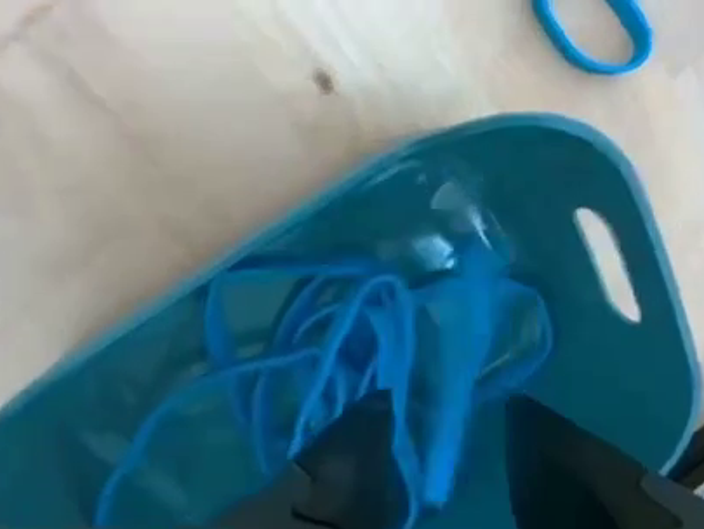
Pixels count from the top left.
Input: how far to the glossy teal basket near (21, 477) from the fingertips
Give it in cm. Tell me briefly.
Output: That's about 10.0 cm.
